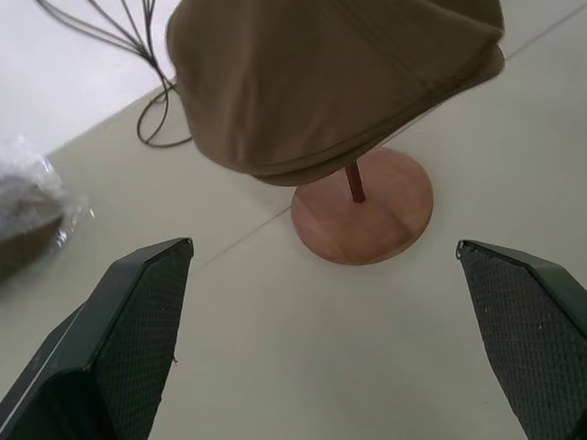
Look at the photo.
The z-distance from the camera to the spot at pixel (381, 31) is 190 millimeters.
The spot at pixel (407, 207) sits 368 millimeters from the camera.
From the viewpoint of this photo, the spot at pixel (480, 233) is 340 millimeters away.
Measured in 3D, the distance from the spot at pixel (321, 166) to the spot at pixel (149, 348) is 168 millimeters.
